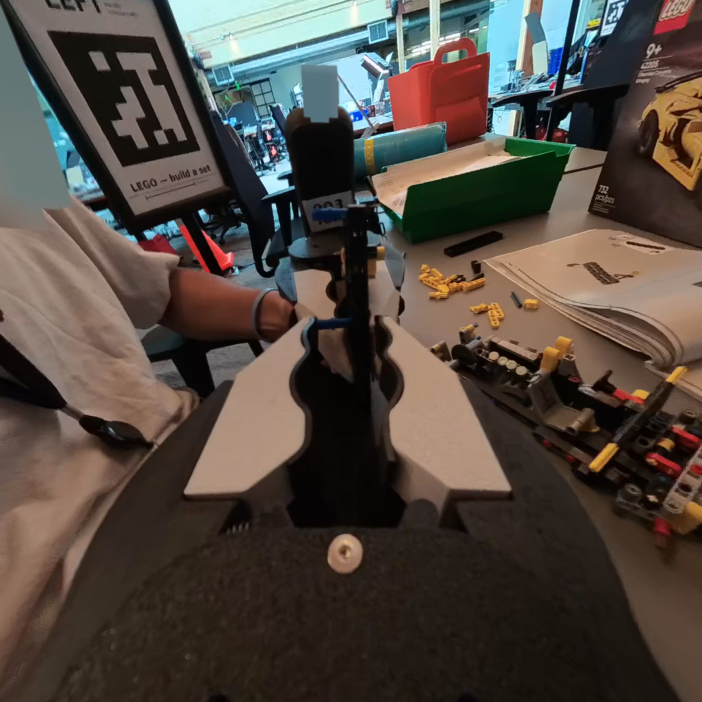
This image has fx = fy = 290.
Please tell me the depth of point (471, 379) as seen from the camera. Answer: 27.6cm
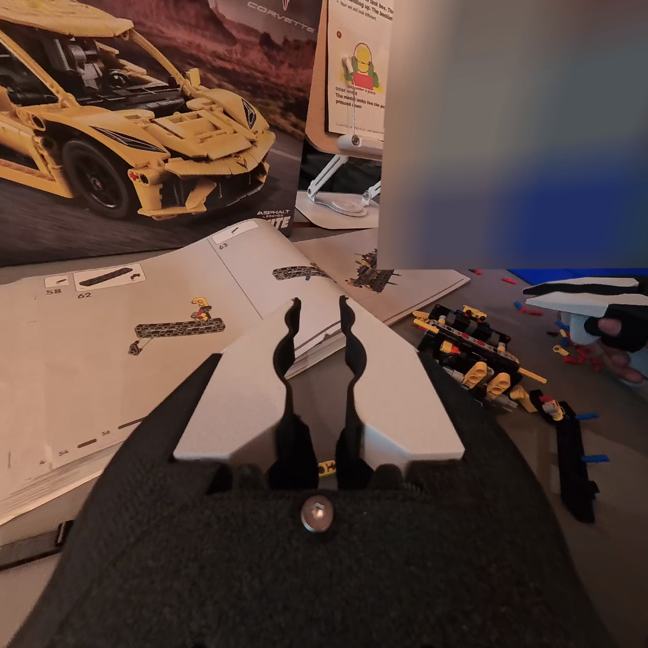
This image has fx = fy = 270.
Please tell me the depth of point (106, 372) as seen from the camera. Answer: 19.3cm
